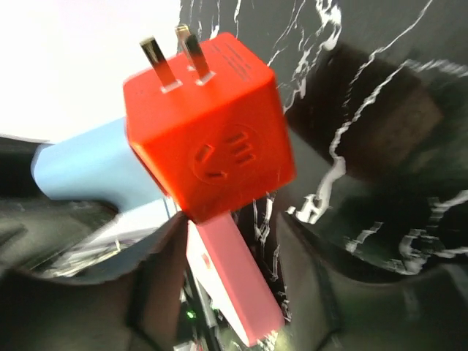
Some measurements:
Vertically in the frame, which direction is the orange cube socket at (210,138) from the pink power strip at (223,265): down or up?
Up

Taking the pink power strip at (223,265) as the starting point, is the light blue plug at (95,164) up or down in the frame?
Up

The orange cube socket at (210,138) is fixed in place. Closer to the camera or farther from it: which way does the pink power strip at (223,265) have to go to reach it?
Closer

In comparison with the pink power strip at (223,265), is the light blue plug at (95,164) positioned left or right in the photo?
Left

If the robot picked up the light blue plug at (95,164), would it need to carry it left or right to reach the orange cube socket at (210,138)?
Right

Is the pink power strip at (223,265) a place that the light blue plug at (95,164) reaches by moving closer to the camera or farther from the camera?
Farther

